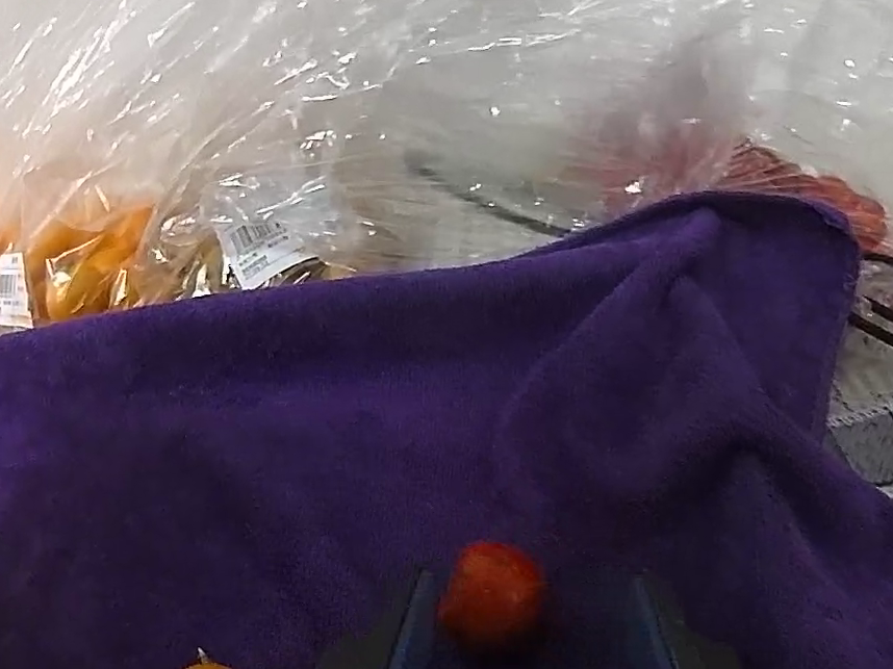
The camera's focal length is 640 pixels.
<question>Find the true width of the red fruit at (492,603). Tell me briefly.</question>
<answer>roughly 0.020 m</answer>
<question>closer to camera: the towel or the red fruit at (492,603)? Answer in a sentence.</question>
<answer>The red fruit is closer.</answer>
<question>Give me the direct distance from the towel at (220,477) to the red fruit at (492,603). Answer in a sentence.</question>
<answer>I get 0.100 m.</answer>
